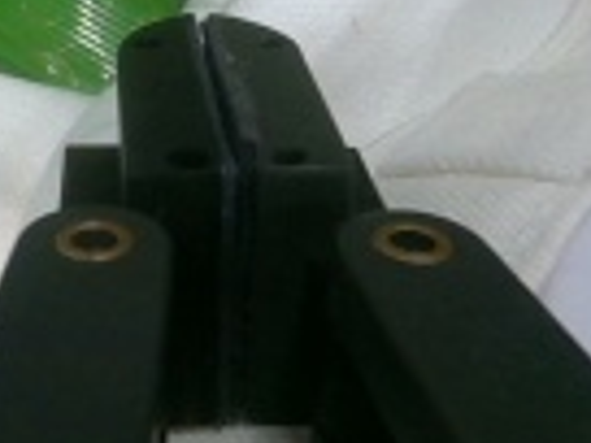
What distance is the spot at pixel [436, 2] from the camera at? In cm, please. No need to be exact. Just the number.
14

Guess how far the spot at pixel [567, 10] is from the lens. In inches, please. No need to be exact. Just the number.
6

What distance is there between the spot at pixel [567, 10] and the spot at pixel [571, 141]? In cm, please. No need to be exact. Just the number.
5

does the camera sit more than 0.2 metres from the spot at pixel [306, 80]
no

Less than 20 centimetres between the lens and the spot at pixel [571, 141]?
yes

